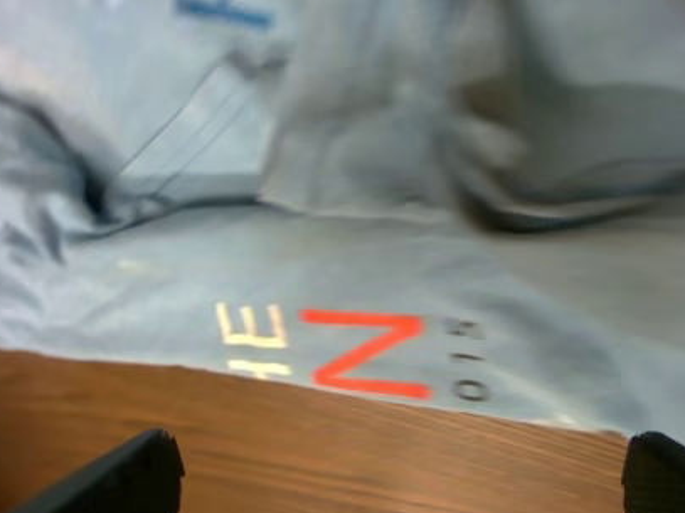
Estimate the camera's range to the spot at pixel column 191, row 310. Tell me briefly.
It's 27.4 cm away.
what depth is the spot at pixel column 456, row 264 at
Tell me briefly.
That's 21.6 cm.
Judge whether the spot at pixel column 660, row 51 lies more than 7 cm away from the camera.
Yes.
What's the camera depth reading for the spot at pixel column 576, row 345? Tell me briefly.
I'd estimate 21.3 cm.
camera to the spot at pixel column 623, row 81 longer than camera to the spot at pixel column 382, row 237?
No.
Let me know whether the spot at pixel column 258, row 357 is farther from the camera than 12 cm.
Yes.
